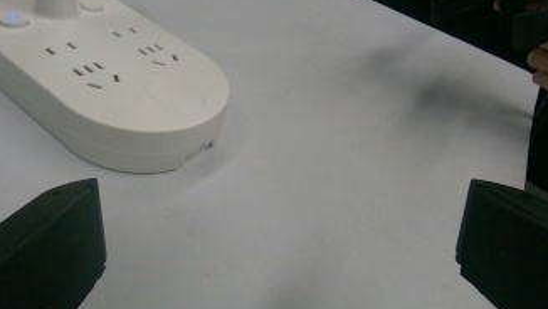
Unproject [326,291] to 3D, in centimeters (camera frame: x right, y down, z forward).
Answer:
(2.5, 6.5, 17.4)

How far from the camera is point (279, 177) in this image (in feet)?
0.724

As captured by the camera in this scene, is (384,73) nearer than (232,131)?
No

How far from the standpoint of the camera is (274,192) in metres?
0.210

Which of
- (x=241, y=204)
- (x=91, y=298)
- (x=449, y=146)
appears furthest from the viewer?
(x=449, y=146)

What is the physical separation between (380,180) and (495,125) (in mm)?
186

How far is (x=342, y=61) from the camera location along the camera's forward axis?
1.206 ft

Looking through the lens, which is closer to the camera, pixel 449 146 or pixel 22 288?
pixel 22 288

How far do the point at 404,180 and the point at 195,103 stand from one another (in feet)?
0.497

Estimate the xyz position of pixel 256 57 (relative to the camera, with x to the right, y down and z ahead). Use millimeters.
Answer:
(-16, -84, 322)

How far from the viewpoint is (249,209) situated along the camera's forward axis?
195 millimetres

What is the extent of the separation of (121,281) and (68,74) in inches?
4.32

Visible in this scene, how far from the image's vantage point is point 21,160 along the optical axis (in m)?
0.171

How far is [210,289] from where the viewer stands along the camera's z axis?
0.510 feet

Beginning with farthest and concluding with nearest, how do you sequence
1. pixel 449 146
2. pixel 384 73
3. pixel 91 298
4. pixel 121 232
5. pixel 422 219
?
pixel 384 73 → pixel 449 146 → pixel 422 219 → pixel 121 232 → pixel 91 298

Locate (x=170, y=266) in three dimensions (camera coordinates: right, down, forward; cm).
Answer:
(-4.6, 5.0, 15.7)

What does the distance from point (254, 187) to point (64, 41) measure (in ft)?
0.449

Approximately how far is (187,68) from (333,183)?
4.53 inches

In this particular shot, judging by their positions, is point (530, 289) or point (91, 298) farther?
point (91, 298)

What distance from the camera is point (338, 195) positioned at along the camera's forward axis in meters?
0.225

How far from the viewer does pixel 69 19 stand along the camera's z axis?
21.6cm

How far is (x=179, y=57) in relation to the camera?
0.739ft

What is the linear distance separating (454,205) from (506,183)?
71mm
